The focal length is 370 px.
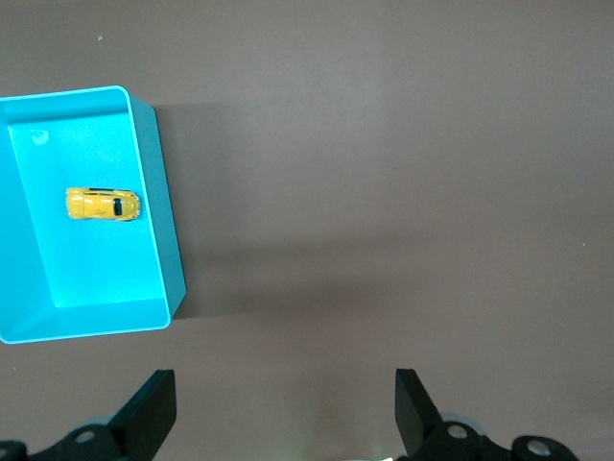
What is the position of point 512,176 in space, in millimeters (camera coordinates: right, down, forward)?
(314, -90, 572)

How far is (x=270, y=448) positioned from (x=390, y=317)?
13.03 inches

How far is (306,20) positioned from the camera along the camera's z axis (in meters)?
0.522

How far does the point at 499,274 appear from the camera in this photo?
60.6 cm

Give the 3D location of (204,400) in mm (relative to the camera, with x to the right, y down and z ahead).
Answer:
(-186, 293, 653)

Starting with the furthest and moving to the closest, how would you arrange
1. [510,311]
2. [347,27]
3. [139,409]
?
[510,311]
[347,27]
[139,409]

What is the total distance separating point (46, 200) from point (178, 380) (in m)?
0.365

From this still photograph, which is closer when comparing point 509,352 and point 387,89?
point 387,89

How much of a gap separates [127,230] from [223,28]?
0.338m

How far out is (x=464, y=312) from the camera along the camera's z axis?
0.621 metres

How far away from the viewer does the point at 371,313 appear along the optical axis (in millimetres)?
620

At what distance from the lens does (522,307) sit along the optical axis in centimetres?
62.0

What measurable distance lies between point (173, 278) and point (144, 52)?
1.077 ft

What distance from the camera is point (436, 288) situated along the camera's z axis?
61.1cm

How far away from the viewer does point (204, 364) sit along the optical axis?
0.638 meters

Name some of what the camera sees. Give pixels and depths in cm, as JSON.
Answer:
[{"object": "yellow beetle car", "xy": [101, 204], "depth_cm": 54.2}, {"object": "cyan bin", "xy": [164, 220], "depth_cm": 53.4}]

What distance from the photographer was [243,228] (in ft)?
1.926

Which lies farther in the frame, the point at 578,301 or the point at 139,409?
the point at 578,301
